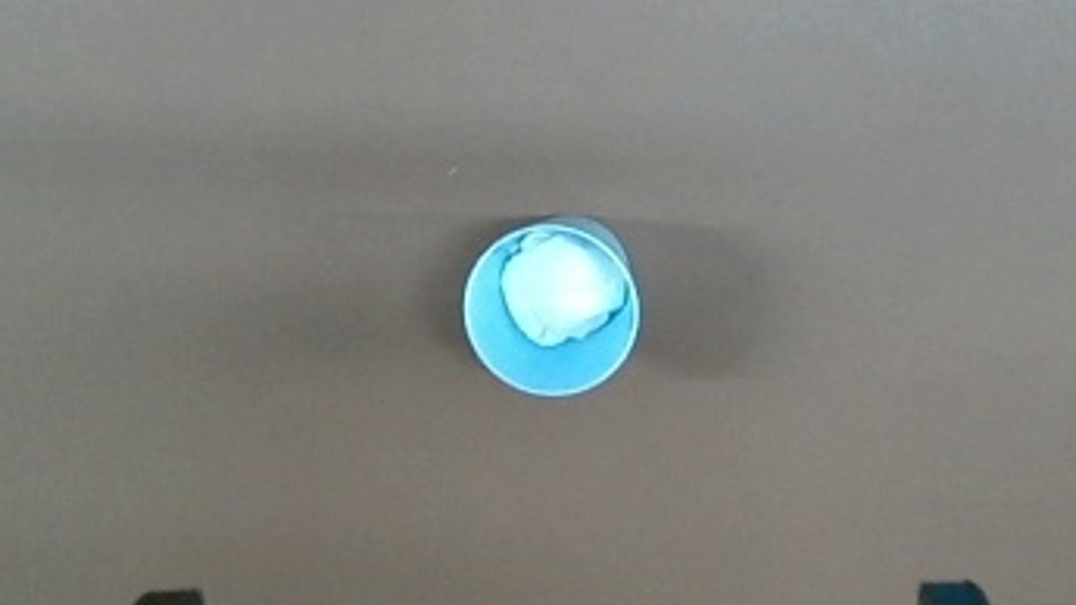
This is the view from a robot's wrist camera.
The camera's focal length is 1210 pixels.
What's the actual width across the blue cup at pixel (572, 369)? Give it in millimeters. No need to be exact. 84 mm
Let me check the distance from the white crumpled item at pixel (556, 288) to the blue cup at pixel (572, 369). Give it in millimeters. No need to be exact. 43 mm
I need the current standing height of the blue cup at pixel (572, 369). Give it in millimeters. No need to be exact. 41 mm
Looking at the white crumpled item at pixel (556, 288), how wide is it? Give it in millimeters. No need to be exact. 57 mm
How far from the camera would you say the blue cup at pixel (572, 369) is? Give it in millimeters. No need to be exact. 586 mm
